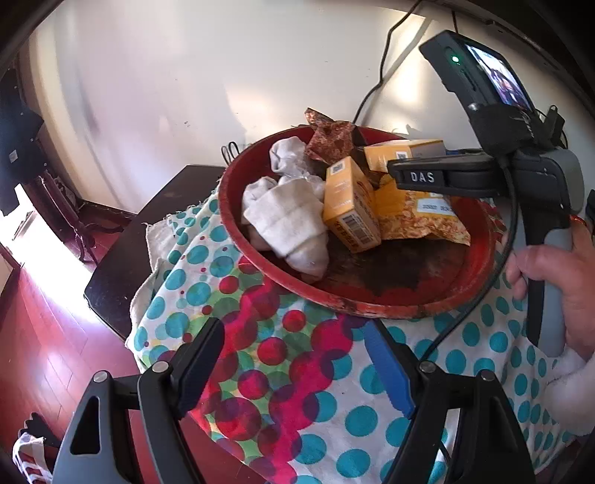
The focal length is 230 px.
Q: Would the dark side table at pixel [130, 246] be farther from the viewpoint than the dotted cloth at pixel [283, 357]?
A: Yes.
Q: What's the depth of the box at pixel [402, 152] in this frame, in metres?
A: Approximately 0.171 m.
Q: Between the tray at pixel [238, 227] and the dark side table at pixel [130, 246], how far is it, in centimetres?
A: Best guess: 39.9 cm.
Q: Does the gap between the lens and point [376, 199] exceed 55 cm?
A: No.
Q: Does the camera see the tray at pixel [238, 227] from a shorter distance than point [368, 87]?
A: Yes.
